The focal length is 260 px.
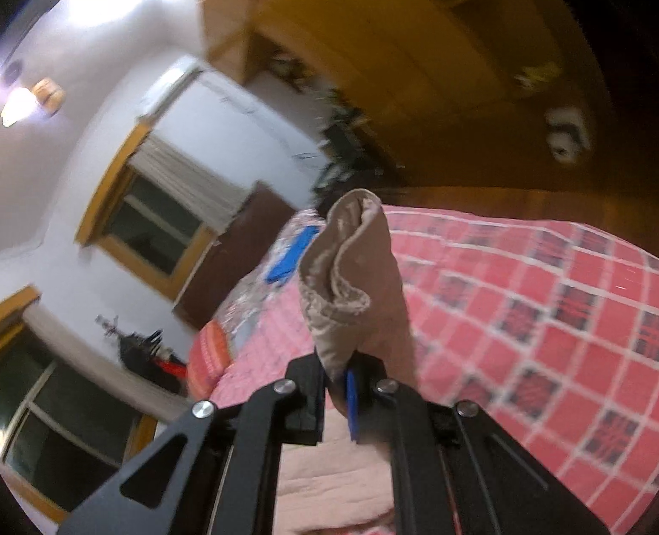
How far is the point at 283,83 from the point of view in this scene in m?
2.310

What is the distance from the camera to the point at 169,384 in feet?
7.076

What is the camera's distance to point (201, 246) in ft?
8.734

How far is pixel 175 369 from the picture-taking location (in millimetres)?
2225

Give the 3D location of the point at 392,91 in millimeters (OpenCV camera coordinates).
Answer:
(335, -961, 1145)

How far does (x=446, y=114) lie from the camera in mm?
1036

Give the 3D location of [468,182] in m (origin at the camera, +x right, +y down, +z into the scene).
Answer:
(0.870, -0.538, 1.398)

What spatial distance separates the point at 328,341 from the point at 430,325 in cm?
25.4

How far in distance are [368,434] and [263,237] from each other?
8.992 ft

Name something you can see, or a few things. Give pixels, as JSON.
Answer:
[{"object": "sleeve cuff", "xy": [354, 284]}]

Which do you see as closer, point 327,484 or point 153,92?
point 327,484

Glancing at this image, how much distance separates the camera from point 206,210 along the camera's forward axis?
2.436 metres

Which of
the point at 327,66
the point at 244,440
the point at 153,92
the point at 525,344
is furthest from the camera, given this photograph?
the point at 153,92

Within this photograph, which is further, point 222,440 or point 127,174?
point 127,174

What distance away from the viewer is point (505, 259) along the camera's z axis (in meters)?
0.265

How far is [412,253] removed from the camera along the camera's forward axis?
414 mm

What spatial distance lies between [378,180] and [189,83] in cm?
232.7

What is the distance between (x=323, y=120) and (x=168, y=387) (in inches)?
126.68
